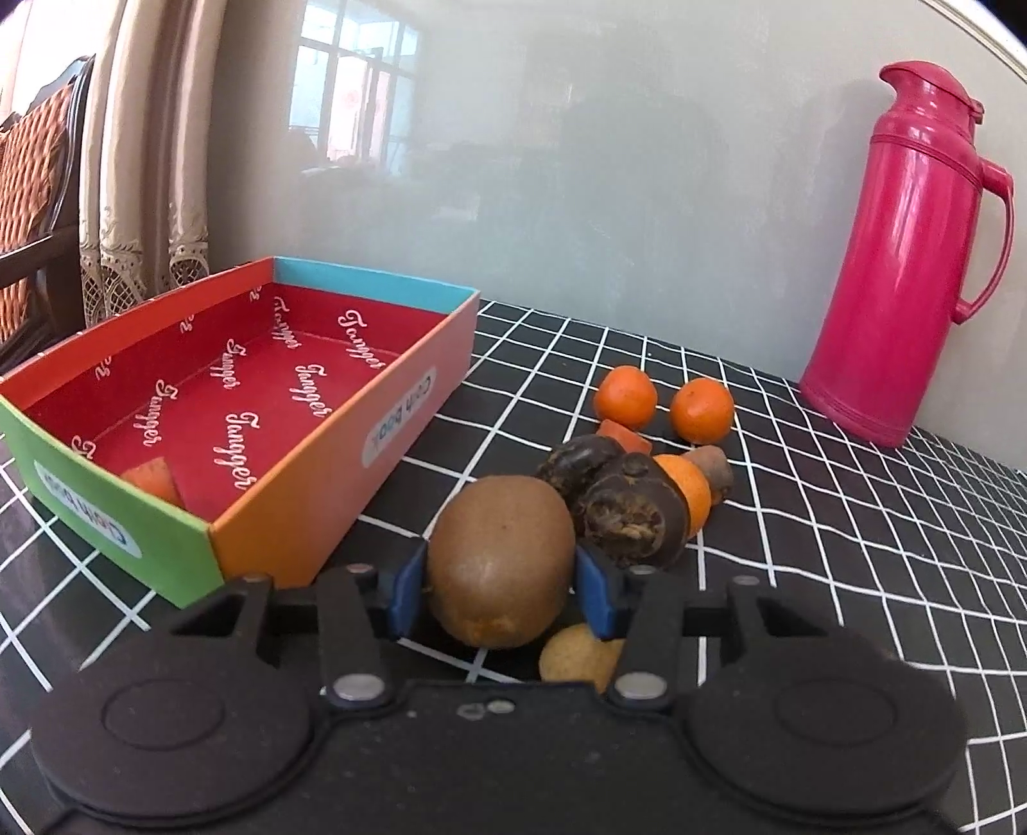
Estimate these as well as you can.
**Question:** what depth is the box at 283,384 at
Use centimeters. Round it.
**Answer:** 27 cm.

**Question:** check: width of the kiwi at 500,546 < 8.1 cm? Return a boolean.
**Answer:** True

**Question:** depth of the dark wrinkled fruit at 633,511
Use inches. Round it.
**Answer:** 6 in.

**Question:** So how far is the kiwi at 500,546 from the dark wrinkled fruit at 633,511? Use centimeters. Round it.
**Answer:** 7 cm.

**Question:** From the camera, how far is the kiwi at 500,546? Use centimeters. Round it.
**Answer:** 12 cm.

